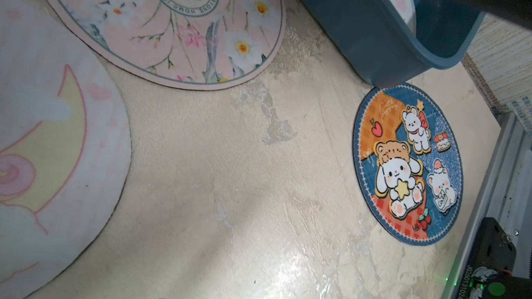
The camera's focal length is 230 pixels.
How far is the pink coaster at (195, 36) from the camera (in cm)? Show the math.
Real size ≈ 14.8 cm
Edges: (78, 36), (282, 36)
Apparent size = 282 − 78 = 204 px
Distance from the camera = focal length × real size / apparent size = 230 × 14.8 / 204 = 16.7 cm
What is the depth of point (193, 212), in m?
0.16
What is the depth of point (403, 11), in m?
0.29
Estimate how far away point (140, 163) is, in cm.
15.1
